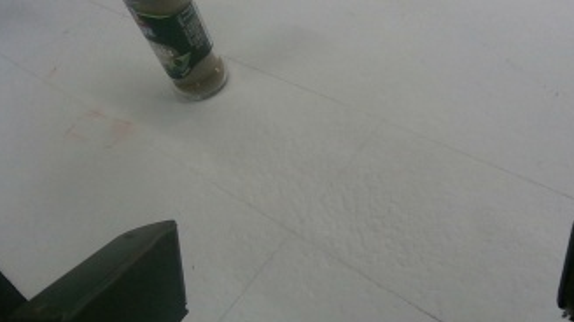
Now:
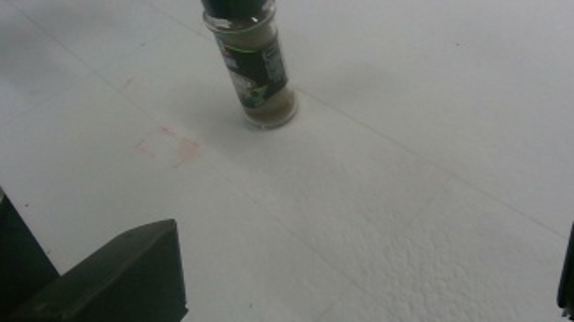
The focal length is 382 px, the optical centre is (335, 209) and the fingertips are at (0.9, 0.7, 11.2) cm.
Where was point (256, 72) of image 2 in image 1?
[176, 39]
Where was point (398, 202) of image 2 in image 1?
[331, 152]
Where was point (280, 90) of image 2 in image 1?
[205, 57]
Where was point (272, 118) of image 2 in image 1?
[202, 87]
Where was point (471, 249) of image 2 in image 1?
[403, 186]
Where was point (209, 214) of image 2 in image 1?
[147, 188]
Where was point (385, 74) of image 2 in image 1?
[313, 34]
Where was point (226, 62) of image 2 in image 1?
[143, 31]
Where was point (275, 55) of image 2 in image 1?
[192, 19]
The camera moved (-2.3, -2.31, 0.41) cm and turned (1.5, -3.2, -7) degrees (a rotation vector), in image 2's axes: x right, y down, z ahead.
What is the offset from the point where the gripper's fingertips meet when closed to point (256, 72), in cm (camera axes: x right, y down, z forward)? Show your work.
In image 1: (176, 39)
Lens distortion: small
Without the rotation = (176, 39) rotated by (-1.5, 3.2, 7) degrees = (223, 38)
Shift in y = 38 - 72 = -34 px
Pixels from centre = 38 - 209 = -171 px
Depth = (focal length × move down - pixels from centre × move ahead) / shift = (382 × (-2.31) - (-171) × 0.41) / (-34) = (-882.42 - (-70.11)) / (-34) = -812.31 / (-34) = 23.9 cm
Right of the camera = (x - centre x) × depth / focal length = (256 - 335) × 23.9 / 382 = -4.9 cm
Down from the camera = (y - centre y) × depth / focal length = (72 - 209) × 23.9 / 382 = -8.6 cm
From the fingertips = (right, down, depth) - fingertips = (-4.9, -8.6, 23.9) - (0.9, 0.7, 11.2) = (-5.8, -9.3, 12.7) cm
Between the fingers? no
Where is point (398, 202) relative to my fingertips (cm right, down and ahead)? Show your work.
In image 1: (331, 152)
Lens distortion: small
Without the rotation = (331, 152) rotated by (-1.5, 3.2, 7) degrees = (359, 163)
Shift in x = 359 - 398 = -39 px
Pixels from centre = 359 - 335 = 24 px
Depth = (focal length × move right - pixels from centre × move ahead) / shift = (382 × (-2.3) - 24 × 0.41) / (-39) = (-878.6 - 9.84) / (-39) = -888.44 / (-39) = 22.8 cm
Right of the camera = (x - centre x) × depth / focal length = (398 - 335) × 22.8 / 382 = 3.8 cm
Down from the camera = (y - centre y) × depth / focal length = (202 - 209) × 22.8 / 382 = -0.4 cm
From the fingertips = (right, down, depth) - fingertips = (3.8, -0.4, 22.8) - (0.9, 0.7, 11.2) = (2.9, -1.1, 11.6) cm
Between the fingers? no
